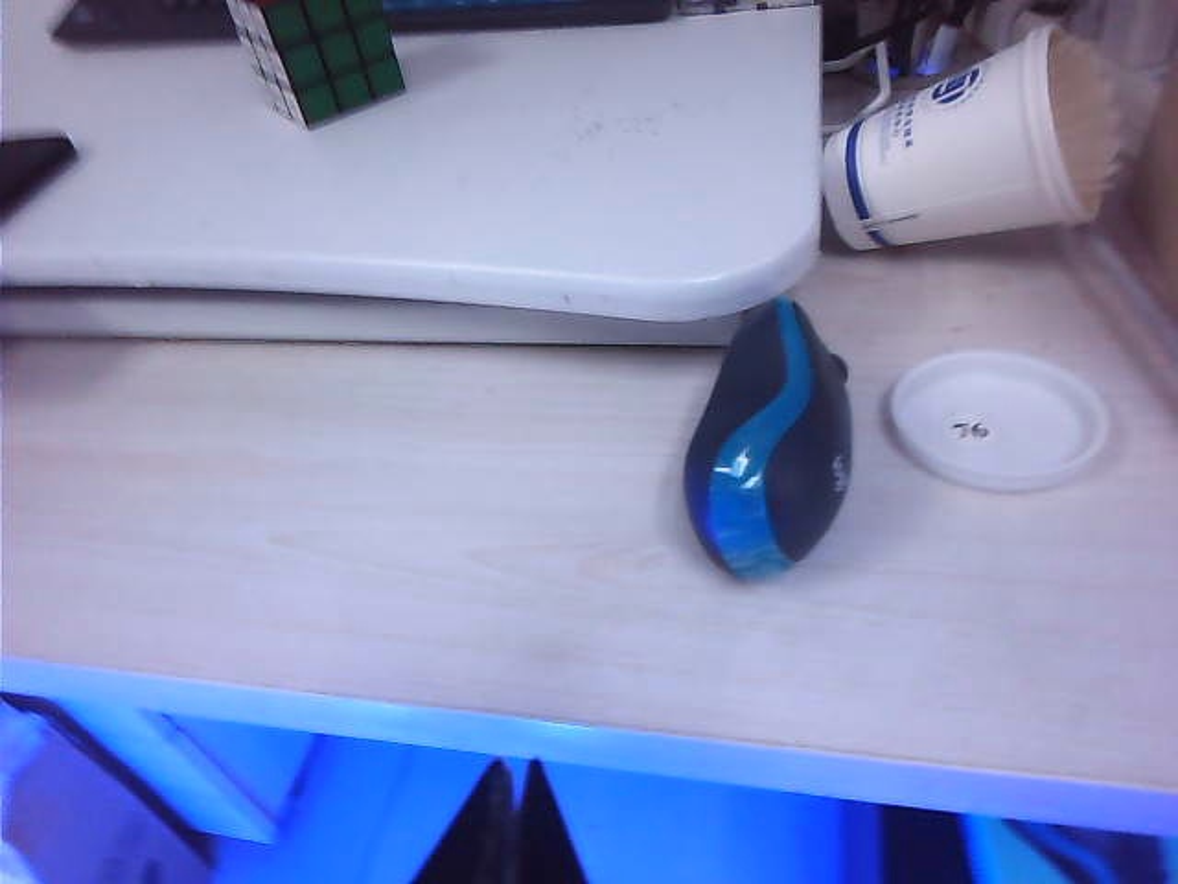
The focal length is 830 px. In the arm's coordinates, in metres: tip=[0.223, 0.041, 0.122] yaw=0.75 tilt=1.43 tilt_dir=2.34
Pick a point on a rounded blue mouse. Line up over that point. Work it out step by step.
Rounded blue mouse: pixel (770, 444)
Where the gripper would land: below the image
Offset right in the image ~ 0.045 m
Offset up in the image ~ 0.129 m
Image right, in the arm's axes = (cos(yaw), sin(yaw)) = (cos(0.75), sin(0.75)) = (0.732, 0.682)
Image up, in the arm's axes = (-sin(yaw), cos(yaw)) = (-0.682, 0.732)
Move = offset right * image right + offset up * image up = 0.045 * (0.732, 0.682) + 0.129 * (-0.682, 0.732) = (-0.055, 0.125) m
New position = tip + move = (0.223, 0.041) + (-0.055, 0.125) = (0.168, 0.166) m
Distance to move = sqrt((-0.055)**2 + 0.125**2) = 0.137 m
Lined up before moving (within 0.02 m)? 0.137 >= 0.02, so no
